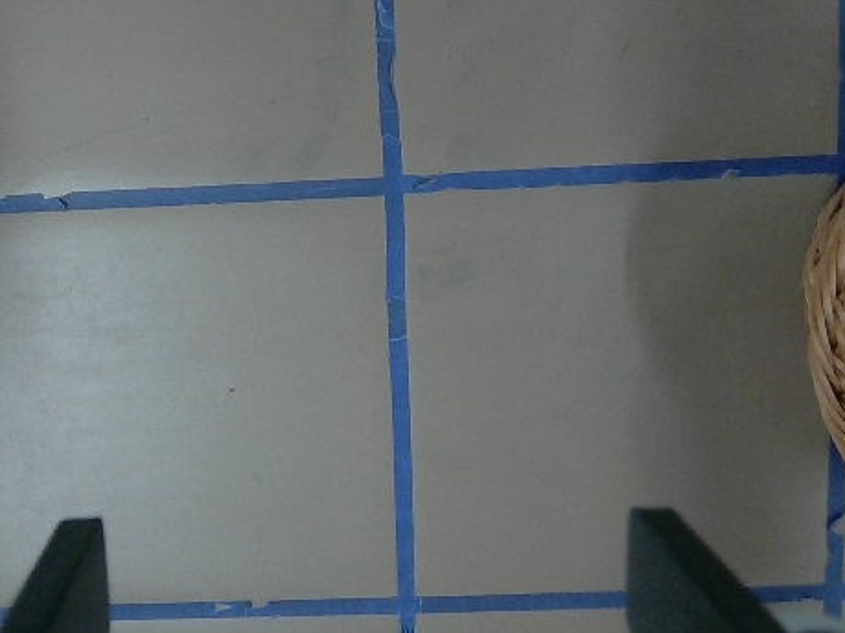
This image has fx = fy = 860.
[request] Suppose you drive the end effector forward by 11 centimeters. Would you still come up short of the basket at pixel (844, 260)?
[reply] Yes.
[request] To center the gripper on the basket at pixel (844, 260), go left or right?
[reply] Right.
